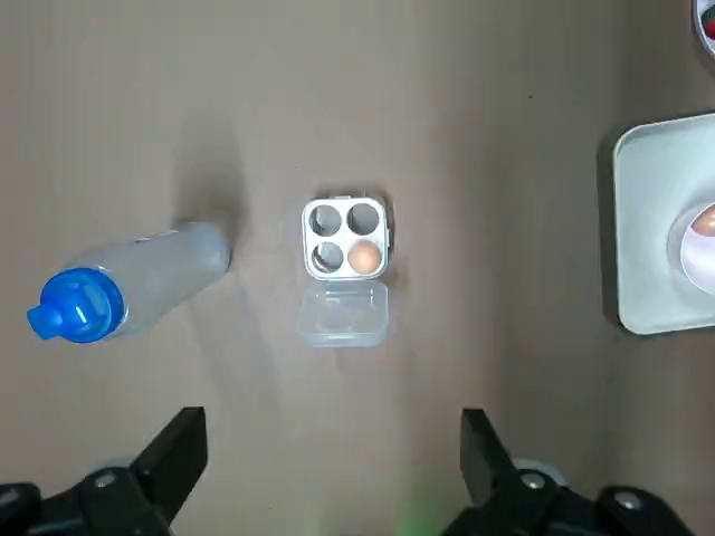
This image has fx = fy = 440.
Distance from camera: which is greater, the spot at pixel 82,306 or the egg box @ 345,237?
The egg box @ 345,237.

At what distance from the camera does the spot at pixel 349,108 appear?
~0.535 m.

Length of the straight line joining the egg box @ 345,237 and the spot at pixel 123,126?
~0.321 m.

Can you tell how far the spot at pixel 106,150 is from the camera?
~0.563 m.

